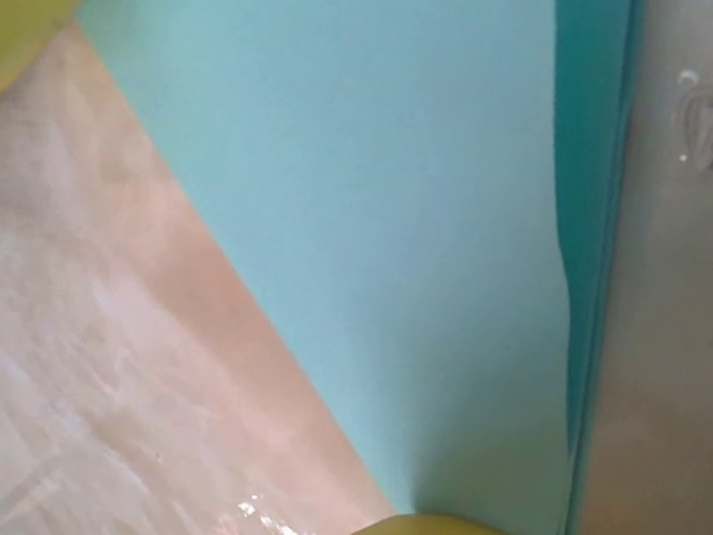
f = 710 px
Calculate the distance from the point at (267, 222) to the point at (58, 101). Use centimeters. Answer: 5.1 centimeters
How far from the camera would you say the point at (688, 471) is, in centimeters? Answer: 6.2 centimeters
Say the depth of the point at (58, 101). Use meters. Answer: 0.118 meters
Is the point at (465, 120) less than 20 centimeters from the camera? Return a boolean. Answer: true
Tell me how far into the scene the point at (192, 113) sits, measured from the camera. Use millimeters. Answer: 92 millimeters
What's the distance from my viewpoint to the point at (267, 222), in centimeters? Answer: 8.9 centimeters
